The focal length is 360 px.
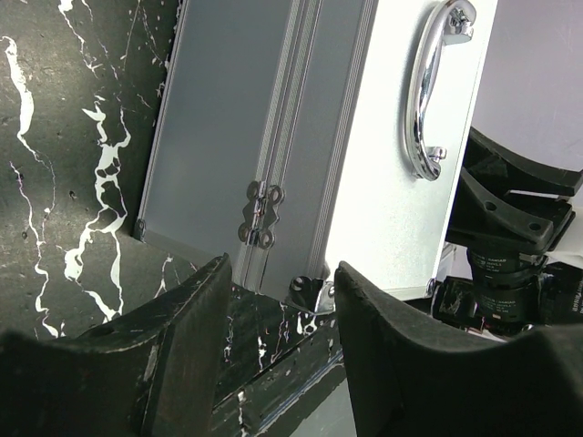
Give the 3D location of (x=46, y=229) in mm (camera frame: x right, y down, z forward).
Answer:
(-142, 5, 209)

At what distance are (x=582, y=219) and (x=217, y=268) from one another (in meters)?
0.303

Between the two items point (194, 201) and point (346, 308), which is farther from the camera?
point (194, 201)

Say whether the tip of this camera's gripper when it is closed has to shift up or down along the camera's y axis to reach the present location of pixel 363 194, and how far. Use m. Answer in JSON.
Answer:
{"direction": "up", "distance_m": 0.031}

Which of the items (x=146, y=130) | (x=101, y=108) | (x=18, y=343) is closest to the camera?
(x=18, y=343)

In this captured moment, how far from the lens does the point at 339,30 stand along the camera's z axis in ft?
0.493

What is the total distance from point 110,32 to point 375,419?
0.808ft

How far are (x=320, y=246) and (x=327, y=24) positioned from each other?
96 mm

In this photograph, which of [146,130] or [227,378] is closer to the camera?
[146,130]

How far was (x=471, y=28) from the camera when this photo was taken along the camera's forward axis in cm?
19.6

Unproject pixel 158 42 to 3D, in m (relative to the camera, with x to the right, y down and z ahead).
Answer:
(-0.086, -0.121, 0.240)

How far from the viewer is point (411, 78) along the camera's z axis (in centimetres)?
17.1

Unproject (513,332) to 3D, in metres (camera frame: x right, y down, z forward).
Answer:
(0.233, 0.114, 0.361)

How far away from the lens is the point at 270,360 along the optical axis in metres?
0.398

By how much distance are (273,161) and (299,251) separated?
0.143 ft

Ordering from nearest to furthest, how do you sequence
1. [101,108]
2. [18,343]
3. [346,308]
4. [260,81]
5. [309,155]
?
[18,343], [346,308], [309,155], [260,81], [101,108]

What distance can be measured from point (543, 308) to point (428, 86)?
0.263 meters

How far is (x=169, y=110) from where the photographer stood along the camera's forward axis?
22.8 centimetres

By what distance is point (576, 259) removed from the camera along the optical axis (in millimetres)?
275

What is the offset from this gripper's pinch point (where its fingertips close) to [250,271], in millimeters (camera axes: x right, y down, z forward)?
(-14, 4, 15)

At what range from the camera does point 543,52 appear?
2.135 feet

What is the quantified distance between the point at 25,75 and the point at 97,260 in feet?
0.378

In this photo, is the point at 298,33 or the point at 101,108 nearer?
the point at 298,33

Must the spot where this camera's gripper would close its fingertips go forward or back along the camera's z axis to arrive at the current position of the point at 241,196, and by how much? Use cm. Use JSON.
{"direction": "forward", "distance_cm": 2.5}

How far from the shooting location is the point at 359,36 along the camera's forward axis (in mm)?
144

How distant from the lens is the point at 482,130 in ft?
2.465

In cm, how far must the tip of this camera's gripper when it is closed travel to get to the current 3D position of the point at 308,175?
4.0
